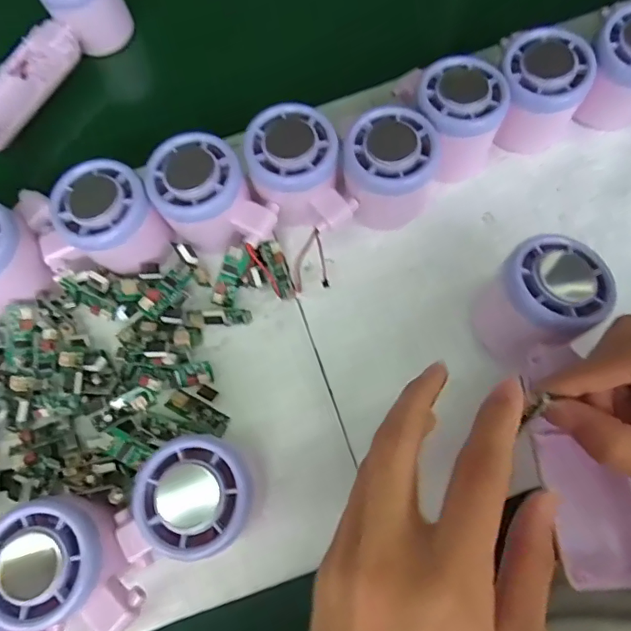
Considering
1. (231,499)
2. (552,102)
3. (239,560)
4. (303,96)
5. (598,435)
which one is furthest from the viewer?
(303,96)

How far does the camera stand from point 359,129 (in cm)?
28.2

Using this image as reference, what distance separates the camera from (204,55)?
81.4cm

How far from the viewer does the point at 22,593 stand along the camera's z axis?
21.7 centimetres

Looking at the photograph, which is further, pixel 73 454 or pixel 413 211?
pixel 413 211

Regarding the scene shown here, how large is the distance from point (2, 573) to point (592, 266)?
324mm

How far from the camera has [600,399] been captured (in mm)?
221

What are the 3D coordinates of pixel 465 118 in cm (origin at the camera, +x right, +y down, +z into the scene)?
(8.9, -11.7, 28.4)

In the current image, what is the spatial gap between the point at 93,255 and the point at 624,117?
358mm

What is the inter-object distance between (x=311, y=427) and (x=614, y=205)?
249 millimetres

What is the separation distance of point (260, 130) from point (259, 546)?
0.784 feet

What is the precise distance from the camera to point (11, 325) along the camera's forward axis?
29.8cm

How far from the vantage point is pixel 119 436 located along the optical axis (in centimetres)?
27.0

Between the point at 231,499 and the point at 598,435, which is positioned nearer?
the point at 598,435

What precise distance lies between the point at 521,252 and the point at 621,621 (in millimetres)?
277

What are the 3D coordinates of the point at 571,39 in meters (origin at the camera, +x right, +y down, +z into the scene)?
(0.158, -0.170, 0.294)

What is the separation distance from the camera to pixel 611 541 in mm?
226

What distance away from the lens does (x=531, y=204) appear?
1.063ft

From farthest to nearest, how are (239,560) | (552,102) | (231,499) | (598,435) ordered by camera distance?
(552,102) → (239,560) → (231,499) → (598,435)

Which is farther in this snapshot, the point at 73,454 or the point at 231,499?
the point at 73,454

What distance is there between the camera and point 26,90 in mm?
362

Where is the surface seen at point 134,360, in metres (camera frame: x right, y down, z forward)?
(-0.109, 0.027, 0.288)

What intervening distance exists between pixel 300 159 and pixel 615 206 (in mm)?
214
